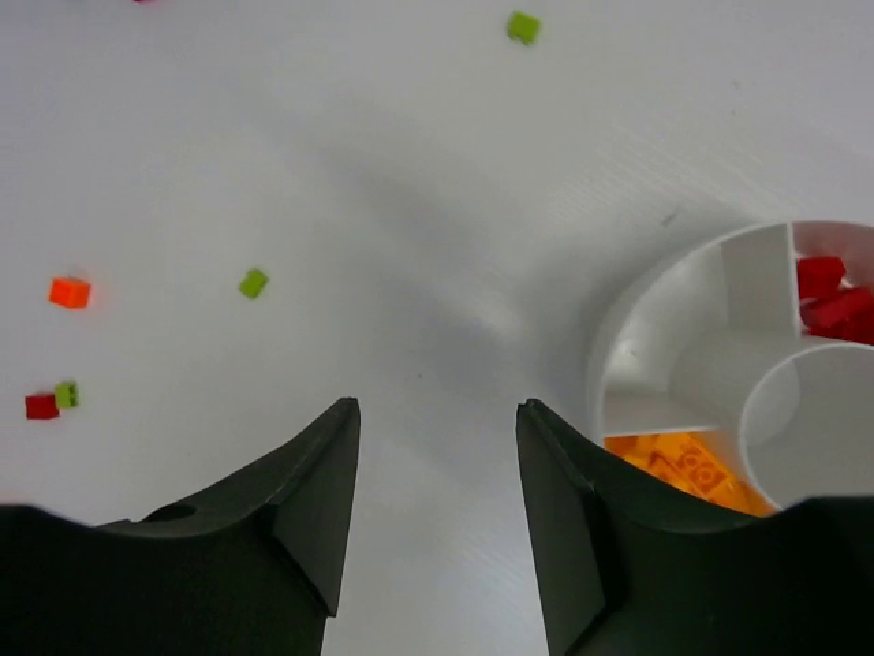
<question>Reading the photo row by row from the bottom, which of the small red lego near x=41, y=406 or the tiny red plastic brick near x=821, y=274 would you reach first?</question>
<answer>the small red lego</answer>
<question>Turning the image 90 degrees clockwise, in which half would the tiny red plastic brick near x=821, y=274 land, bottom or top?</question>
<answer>bottom</answer>
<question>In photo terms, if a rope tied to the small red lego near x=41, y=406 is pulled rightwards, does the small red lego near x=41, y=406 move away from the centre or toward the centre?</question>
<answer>toward the centre</answer>
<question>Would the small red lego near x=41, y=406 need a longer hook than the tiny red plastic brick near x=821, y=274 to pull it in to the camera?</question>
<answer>yes</answer>
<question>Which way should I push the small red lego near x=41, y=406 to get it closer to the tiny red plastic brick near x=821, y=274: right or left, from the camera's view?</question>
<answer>right</answer>
